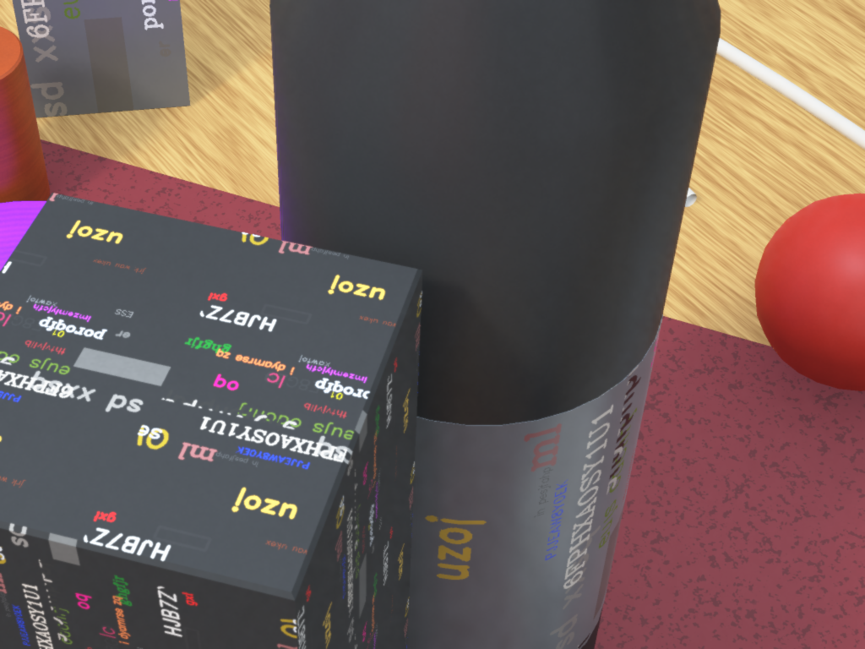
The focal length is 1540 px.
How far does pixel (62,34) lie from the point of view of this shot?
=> 61.0 cm
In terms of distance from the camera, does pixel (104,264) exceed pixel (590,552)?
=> No
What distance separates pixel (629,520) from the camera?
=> 50.2 cm
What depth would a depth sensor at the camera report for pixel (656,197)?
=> 29.7 cm
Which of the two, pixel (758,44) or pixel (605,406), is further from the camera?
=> Pixel (758,44)
